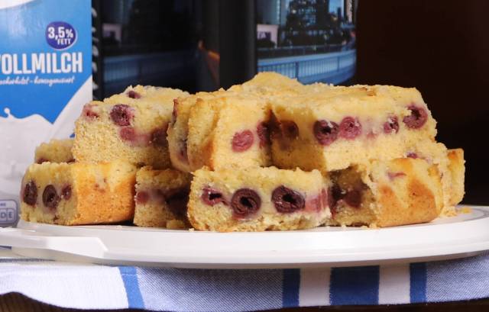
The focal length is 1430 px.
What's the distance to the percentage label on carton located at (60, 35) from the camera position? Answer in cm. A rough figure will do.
Looks like 101 cm.
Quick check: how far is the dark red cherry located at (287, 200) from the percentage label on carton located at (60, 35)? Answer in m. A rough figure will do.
It comes to 0.25 m.
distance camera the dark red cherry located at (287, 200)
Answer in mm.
The depth is 847 mm.
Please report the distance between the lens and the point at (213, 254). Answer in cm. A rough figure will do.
About 79 cm from the camera.
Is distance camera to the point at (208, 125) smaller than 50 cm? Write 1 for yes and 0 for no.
0
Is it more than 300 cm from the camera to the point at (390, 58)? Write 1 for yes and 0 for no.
0
